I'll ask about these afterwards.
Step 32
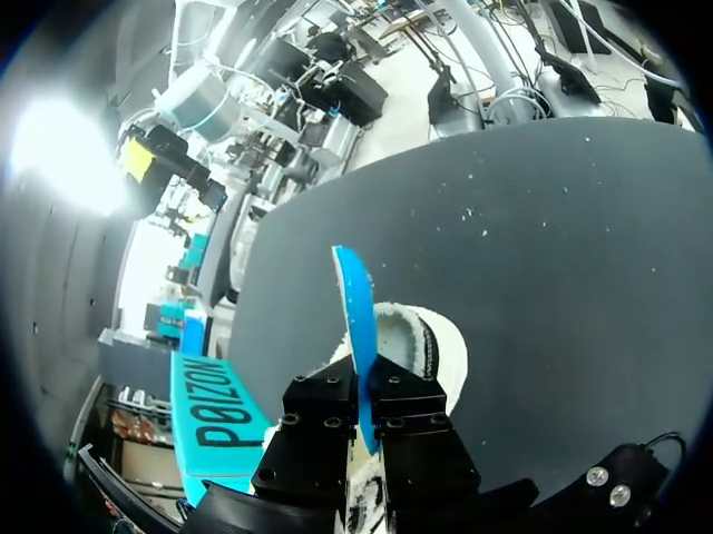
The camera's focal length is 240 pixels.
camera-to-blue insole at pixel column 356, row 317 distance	95mm
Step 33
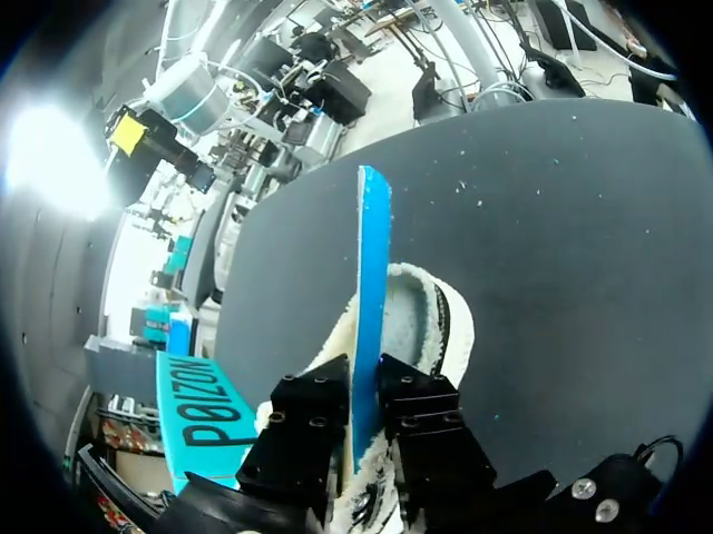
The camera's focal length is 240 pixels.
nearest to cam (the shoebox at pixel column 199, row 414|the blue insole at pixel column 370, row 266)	the blue insole
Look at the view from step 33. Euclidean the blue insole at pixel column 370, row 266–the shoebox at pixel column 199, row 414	330mm
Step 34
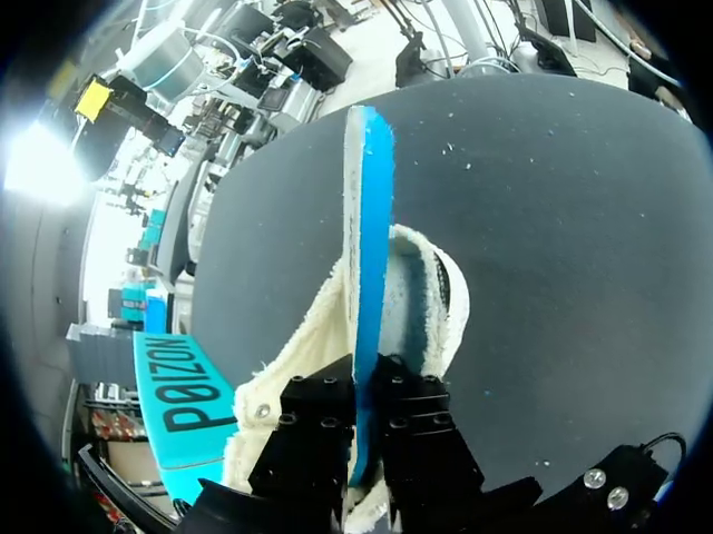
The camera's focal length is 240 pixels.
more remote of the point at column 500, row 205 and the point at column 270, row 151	the point at column 270, row 151
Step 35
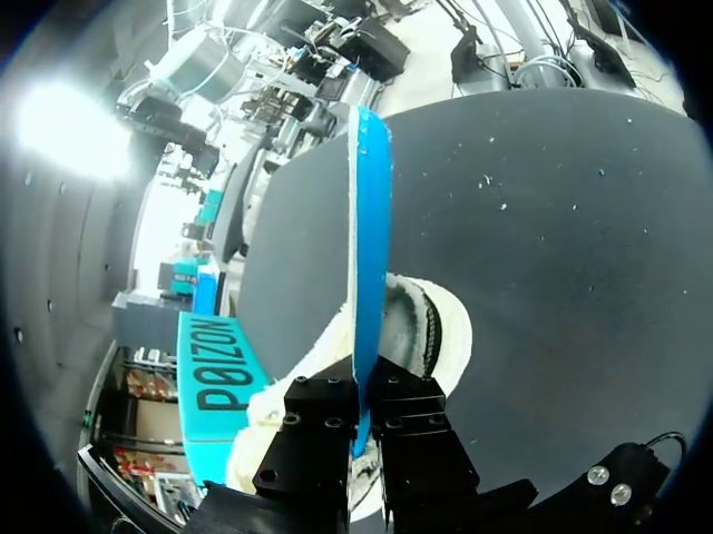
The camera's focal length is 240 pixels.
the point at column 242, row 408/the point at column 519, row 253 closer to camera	the point at column 519, row 253
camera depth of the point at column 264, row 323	381mm
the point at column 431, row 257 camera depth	167mm
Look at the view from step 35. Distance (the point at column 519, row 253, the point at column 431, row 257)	65mm
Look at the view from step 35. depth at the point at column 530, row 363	102mm
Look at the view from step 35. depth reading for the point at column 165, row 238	3468mm
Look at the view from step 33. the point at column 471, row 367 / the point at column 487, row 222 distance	103mm
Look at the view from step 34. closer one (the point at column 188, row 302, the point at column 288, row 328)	the point at column 288, row 328
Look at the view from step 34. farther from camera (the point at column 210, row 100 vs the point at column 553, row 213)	the point at column 210, row 100
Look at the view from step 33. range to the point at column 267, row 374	291mm
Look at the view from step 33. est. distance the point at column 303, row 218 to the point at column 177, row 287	5355mm
